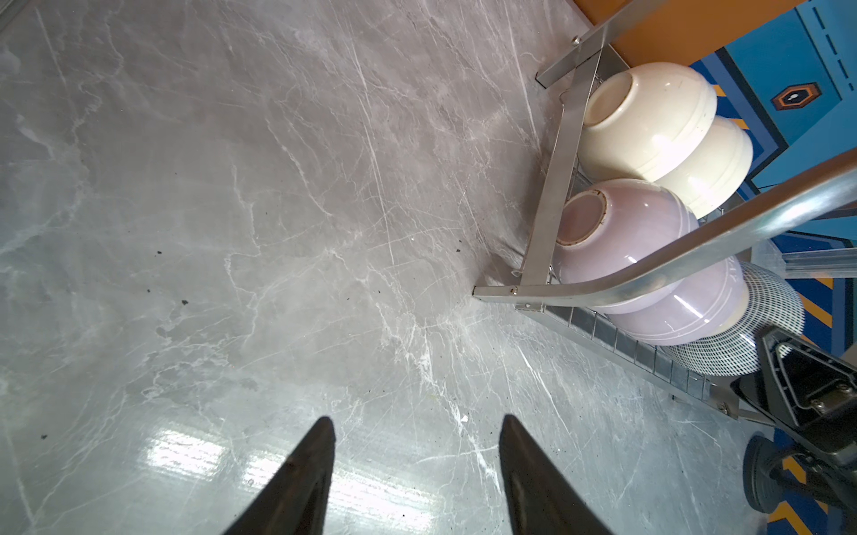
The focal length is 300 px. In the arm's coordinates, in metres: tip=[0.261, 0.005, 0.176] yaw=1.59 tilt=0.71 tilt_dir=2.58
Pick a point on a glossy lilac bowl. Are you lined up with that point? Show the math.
Glossy lilac bowl: at (626, 216)
Spot straight below the gripper: (331, 351)
Offset right in the picture ≈ 0.191 m
Offset up in the picture ≈ 0.097 m
Picture right, in the arm's axes = (cos(yaw), sin(yaw)) = (cos(1.59), sin(1.59)) = (-0.019, 1.000)
Picture up, in the arm's axes = (-sin(yaw), cos(yaw)) = (-1.000, -0.019)
Move = offset right × picture right + offset up × picture up = 0.191 × (-0.019, 1.000) + 0.097 × (-1.000, -0.019) = (-0.101, 0.189) m
Target = tip + move = (0.261, 0.005) + (-0.101, 0.189) = (0.160, 0.194) m
Length of the move = √((-0.101)² + 0.189²) = 0.214 m
Lined up (within 0.02 m)? 0.214 ≥ 0.02, so no
